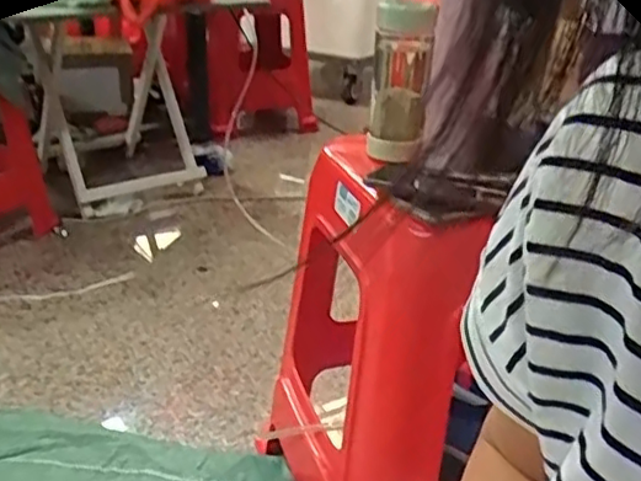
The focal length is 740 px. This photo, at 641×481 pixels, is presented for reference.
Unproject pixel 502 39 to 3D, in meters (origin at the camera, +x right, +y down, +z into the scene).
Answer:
(0.191, -0.210, 0.785)

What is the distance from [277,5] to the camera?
1944mm

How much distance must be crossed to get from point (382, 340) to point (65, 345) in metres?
0.765

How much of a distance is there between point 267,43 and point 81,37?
20.56 inches

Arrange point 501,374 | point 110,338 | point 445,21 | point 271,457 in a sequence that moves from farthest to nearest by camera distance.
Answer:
point 110,338 > point 271,457 > point 445,21 > point 501,374

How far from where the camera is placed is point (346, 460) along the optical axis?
803 mm

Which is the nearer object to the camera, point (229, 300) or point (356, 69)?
point (229, 300)

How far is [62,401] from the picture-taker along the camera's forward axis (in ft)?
3.825

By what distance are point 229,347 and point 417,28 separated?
28.01 inches

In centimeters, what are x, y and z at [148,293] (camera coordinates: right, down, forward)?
(-33.6, 10.3, 144.9)

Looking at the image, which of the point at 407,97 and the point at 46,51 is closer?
the point at 407,97

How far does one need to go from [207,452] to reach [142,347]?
0.954 ft

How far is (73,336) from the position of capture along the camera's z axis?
1333 millimetres

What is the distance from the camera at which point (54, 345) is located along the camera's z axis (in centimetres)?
131.5

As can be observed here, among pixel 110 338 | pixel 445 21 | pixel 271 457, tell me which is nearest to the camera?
pixel 445 21

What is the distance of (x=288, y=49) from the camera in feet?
6.807

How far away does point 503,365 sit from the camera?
1.047ft

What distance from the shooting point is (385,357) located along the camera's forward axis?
2.481ft

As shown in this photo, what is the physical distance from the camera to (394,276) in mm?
729

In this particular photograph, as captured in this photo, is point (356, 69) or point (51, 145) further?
point (356, 69)

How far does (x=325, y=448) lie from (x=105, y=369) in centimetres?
53.9

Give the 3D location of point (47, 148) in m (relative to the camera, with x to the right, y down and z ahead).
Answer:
(-0.634, -0.214, 1.733)

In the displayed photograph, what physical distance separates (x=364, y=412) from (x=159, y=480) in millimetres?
406
